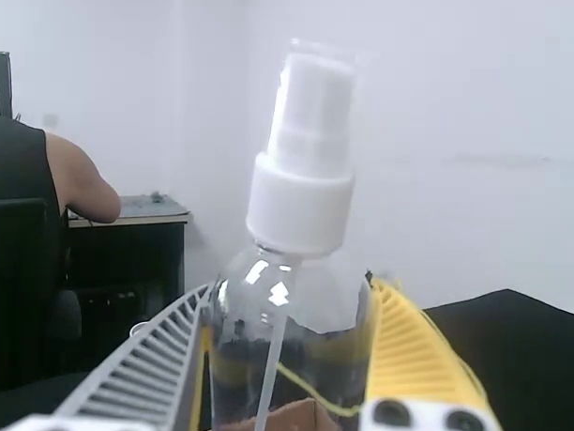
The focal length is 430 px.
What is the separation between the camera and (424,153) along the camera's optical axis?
95.6 cm

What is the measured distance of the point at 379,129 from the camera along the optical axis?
3.484ft

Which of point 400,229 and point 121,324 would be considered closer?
point 400,229

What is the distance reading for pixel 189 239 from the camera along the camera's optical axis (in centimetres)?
188.2

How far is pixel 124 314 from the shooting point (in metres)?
1.688

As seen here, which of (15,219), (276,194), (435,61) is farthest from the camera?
(435,61)

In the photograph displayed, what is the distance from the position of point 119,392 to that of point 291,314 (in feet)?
0.133

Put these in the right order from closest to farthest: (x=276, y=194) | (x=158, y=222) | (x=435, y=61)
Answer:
(x=276, y=194) → (x=435, y=61) → (x=158, y=222)

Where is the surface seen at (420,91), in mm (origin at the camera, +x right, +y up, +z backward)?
(298, 276, -957)

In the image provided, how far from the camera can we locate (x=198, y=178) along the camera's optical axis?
1.844m

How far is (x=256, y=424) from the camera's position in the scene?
4.33 inches

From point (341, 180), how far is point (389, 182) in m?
0.971

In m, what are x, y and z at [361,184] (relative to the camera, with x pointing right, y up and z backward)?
(0.197, 0.082, -1.127)

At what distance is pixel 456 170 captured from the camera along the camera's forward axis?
89.6 cm

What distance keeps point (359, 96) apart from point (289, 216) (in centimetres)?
108.4

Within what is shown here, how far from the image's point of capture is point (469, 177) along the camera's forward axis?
0.873 m

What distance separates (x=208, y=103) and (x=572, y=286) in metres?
1.476

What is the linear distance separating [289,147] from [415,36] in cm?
99.1

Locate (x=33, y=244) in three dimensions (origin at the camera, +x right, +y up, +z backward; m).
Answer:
(-0.362, -0.041, -0.604)

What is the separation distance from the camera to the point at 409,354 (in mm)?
97

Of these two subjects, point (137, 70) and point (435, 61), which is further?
point (137, 70)

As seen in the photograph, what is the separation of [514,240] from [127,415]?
85.9 centimetres

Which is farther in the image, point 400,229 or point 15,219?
point 400,229
